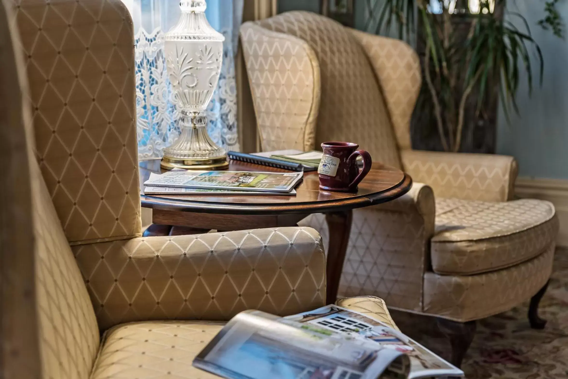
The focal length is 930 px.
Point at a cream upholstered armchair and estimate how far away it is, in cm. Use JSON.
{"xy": [444, 199], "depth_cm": 278.3}
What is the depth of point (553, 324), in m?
2.735
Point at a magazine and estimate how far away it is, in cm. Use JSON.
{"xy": [227, 180], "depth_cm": 203.5}
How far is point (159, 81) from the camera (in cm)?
251.0
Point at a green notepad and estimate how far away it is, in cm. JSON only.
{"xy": [302, 158], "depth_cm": 229.1}
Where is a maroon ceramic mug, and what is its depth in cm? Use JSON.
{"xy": [342, 166], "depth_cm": 200.4}
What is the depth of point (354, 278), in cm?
249.7
